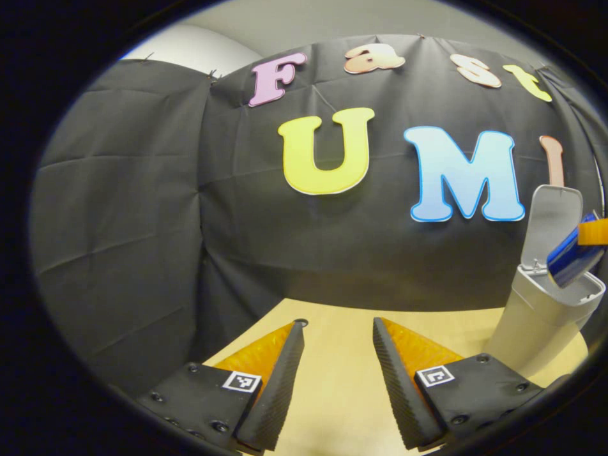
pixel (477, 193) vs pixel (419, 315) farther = Pixel (419, 315)
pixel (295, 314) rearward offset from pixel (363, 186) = 149 mm
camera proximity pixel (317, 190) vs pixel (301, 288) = Pixel (317, 190)
